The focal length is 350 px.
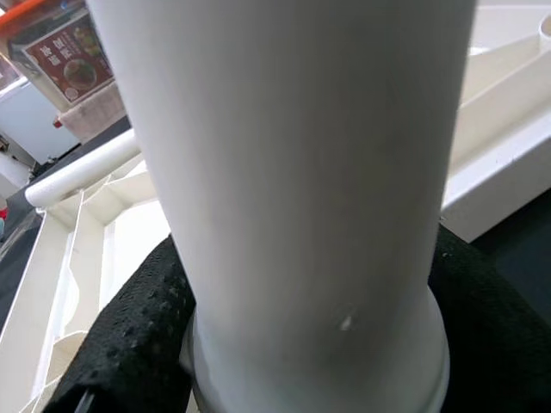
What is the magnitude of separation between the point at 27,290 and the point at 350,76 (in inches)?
12.99

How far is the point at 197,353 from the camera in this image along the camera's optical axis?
6.5cm

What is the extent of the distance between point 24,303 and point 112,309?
27.1 centimetres

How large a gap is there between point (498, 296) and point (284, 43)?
0.057m

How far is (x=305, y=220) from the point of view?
0.054m

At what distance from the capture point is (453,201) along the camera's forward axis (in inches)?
5.99

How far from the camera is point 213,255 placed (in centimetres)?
6.1

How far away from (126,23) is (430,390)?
7.6 centimetres

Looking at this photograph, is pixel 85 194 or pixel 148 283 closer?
pixel 148 283

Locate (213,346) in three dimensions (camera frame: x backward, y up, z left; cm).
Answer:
(-6.3, -2.4, 1.2)

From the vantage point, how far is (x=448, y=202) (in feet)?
0.500

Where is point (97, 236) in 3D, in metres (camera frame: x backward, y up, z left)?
(-0.343, -0.025, 0.177)

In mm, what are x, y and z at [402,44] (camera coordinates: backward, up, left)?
(-46, 22, -17)

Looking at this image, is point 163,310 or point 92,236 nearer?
point 163,310

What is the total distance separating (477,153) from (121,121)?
24.72 inches

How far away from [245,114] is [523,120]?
205 millimetres

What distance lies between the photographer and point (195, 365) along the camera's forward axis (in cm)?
6.5

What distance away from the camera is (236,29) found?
44 mm

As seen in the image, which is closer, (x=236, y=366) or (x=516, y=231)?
(x=236, y=366)

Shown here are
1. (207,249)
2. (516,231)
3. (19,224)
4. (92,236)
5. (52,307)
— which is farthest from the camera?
(19,224)

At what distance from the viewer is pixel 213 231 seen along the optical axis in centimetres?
5.8

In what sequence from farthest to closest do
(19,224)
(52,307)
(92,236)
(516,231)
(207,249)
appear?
(19,224), (92,236), (52,307), (516,231), (207,249)

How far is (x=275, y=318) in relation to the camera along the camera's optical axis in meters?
0.063
